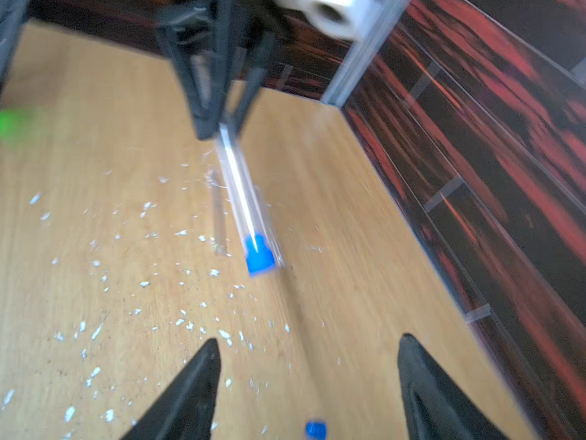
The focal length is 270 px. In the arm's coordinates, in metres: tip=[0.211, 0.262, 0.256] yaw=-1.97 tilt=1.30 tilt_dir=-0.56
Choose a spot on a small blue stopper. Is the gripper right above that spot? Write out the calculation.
Small blue stopper: at (262, 263)
Where the gripper would land: (171, 437)
Offset right in the image ≈ -0.006 m (measured parallel to the ground, though from here the point appears right of the landing spot)
Offset up in the image ≈ 0.053 m
Image right, in the arm's axes = (cos(yaw), sin(yaw)) = (cos(-1.97), sin(-1.97)) = (-0.389, -0.921)
Image up, in the arm's axes = (-sin(yaw), cos(yaw)) = (0.921, -0.389)
Move = offset right * image right + offset up * image up = -0.006 * (-0.389, -0.921) + 0.053 * (0.921, -0.389) = (0.051, -0.015) m
New position = tip + move = (0.211, 0.262) + (0.051, -0.015) = (0.262, 0.247) m
Distance to move = sqrt(0.051^2 + (-0.015)^2) = 0.053 m
Lined up (within 0.02 m)? 0.053 >= 0.02, so no
